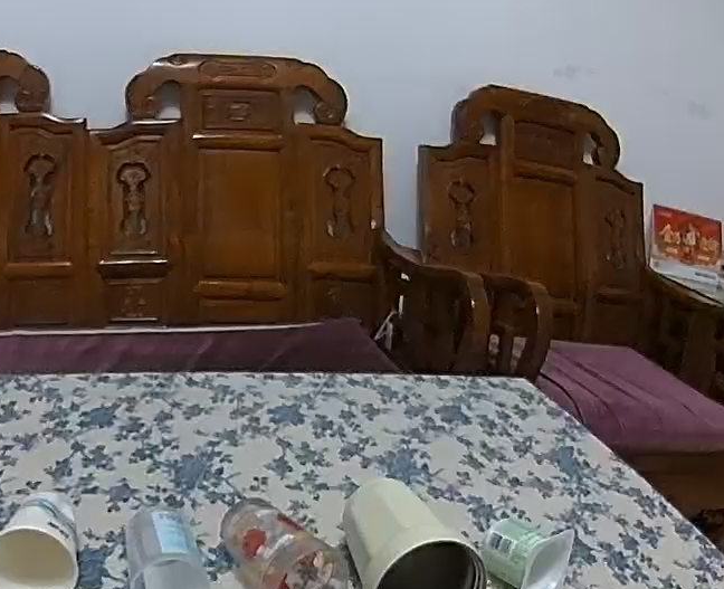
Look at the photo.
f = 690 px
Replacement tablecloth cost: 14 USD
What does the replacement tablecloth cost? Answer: 14 USD
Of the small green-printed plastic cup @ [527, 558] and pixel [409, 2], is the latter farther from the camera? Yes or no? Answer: Yes
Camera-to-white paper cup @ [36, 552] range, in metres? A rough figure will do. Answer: 0.4 metres
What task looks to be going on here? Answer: unclear, maybe sorting or picking up cups
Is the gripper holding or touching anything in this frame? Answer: no, no gripper visible
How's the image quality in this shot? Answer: Evenly lit but a bit soft and grainy, with fine detail smeared.
